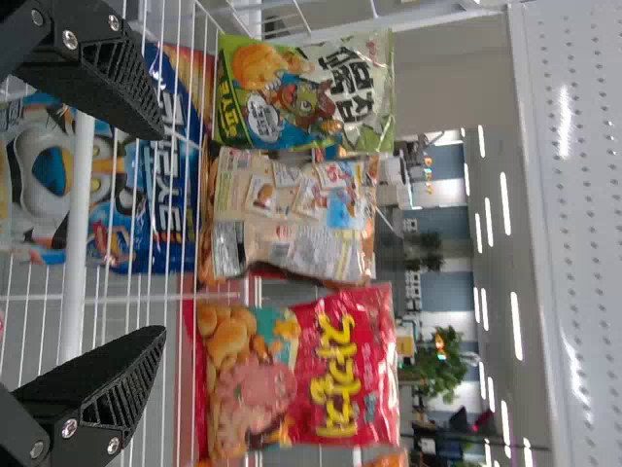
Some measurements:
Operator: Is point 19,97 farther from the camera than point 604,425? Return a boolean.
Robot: True
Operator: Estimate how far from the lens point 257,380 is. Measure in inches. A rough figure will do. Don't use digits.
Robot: Fifteen inches
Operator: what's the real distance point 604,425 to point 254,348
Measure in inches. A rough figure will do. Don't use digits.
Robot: Fourteen inches
